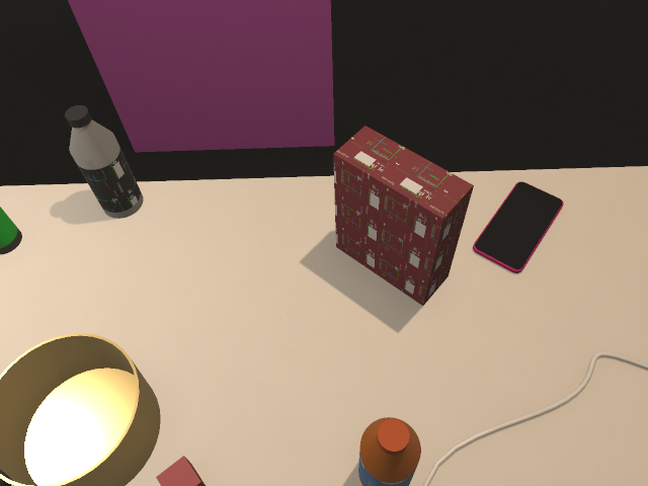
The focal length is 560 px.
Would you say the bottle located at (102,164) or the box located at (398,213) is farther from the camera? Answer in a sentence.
Of the bottle located at (102,164) and the box located at (398,213), the more distant from the viewpoint is the bottle.

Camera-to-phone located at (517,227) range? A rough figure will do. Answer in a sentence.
In this image, the depth of the phone located at (517,227) is roughly 83 cm.

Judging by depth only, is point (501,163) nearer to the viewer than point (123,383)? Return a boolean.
false

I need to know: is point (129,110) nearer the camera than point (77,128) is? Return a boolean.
false

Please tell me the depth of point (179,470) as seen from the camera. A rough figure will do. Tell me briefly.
The range from the camera to point (179,470) is 62 cm.

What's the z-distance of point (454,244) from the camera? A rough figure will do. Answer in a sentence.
The estimated depth of point (454,244) from the camera is 71 cm.

